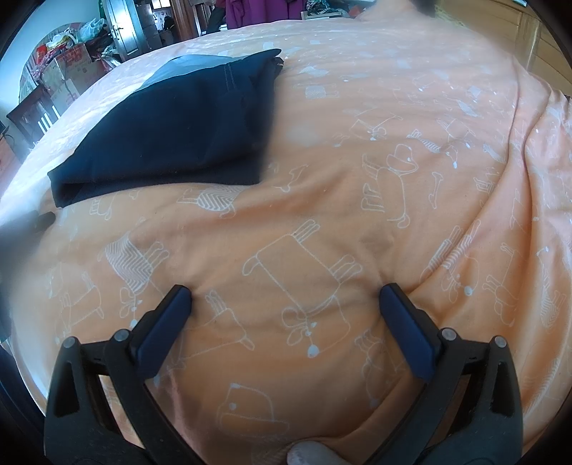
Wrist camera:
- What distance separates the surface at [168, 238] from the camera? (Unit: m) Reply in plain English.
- The depth is 0.115 metres.
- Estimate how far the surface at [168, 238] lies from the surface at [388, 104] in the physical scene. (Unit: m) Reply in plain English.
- The distance is about 0.218 metres.
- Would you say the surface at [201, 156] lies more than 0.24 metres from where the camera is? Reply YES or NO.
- NO
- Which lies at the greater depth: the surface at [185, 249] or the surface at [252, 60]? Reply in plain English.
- The surface at [252, 60] is deeper.
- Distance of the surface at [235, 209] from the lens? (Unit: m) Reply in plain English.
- Estimated at 0.119 metres.
